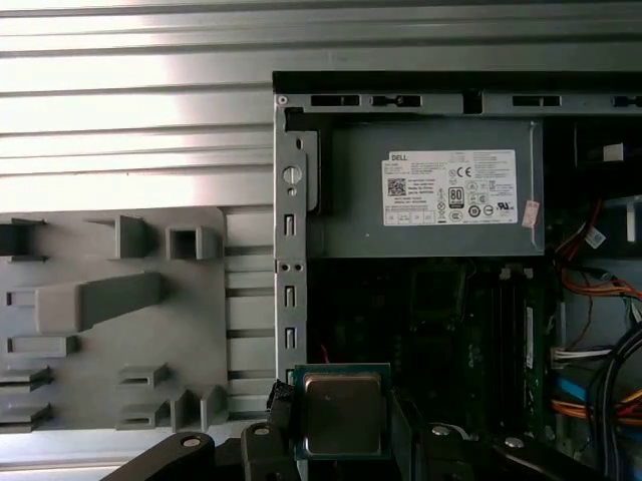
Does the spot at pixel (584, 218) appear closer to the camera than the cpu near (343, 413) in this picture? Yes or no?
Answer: no
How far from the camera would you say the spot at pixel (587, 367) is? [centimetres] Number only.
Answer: 34
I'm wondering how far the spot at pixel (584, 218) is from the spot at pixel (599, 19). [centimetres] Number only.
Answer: 21
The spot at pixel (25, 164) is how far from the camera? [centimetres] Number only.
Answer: 38
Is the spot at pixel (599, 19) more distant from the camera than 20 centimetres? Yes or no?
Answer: yes
